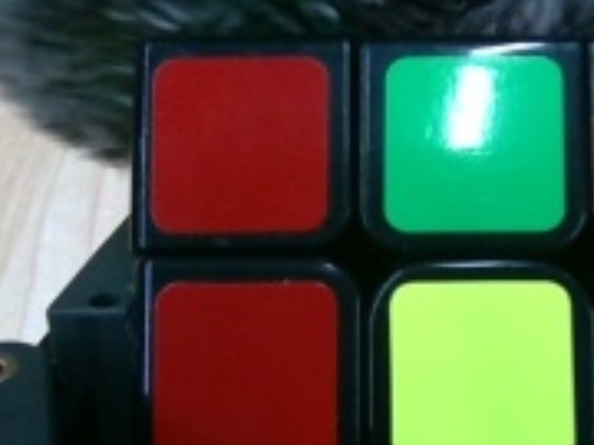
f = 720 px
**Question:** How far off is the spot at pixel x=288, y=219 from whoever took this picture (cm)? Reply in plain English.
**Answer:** The camera is separated from the spot at pixel x=288, y=219 by 7.3 cm.

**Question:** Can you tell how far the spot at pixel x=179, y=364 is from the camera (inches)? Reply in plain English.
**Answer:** Measured from the camera, the spot at pixel x=179, y=364 is 2.8 in away.

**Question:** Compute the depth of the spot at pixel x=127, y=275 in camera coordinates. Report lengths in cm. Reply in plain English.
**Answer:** The depth of the spot at pixel x=127, y=275 is 8.5 cm.

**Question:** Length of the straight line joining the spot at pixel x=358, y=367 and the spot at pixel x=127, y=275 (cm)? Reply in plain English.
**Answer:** The Euclidean distance from the spot at pixel x=358, y=367 to the spot at pixel x=127, y=275 measures 3.1 cm.

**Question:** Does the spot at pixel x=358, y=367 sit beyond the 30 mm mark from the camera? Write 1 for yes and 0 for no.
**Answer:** 1

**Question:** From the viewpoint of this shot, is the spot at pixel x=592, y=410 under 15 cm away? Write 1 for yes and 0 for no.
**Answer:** 1

